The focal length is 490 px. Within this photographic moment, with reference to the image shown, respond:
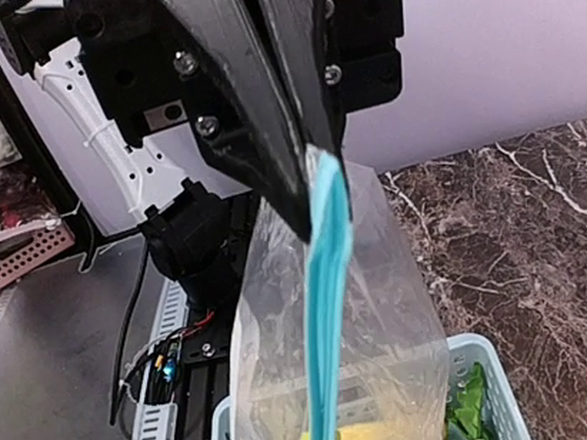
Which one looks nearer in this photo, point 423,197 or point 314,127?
point 314,127

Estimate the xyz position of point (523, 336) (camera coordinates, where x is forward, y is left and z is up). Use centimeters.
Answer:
(39.6, -20.5, -10.3)

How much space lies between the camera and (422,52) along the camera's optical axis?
611mm

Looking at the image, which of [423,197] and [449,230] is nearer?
[449,230]

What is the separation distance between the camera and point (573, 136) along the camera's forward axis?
23.49 inches

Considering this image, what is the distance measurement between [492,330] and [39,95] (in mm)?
655

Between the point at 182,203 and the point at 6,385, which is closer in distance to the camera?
the point at 182,203

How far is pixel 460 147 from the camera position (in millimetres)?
694

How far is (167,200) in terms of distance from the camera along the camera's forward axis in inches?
18.45

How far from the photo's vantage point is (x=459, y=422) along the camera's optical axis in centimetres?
32.1

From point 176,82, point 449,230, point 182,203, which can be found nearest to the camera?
point 176,82

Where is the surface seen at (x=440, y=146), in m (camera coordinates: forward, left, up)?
(0.692, -0.215, 0.109)

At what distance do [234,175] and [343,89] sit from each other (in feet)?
0.170

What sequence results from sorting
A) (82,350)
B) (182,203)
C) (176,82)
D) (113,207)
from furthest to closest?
1. (113,207)
2. (82,350)
3. (182,203)
4. (176,82)

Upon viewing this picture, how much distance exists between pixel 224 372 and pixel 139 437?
0.369 ft

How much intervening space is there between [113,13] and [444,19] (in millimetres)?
564

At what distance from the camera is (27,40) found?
1.307 ft

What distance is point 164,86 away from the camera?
0.482ft

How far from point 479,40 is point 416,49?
9.0cm

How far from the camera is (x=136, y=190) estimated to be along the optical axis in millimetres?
457

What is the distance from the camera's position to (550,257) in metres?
0.454

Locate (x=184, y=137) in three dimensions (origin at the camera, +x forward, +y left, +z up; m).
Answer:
(0.648, 0.147, 0.111)

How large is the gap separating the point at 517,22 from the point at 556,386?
0.482m
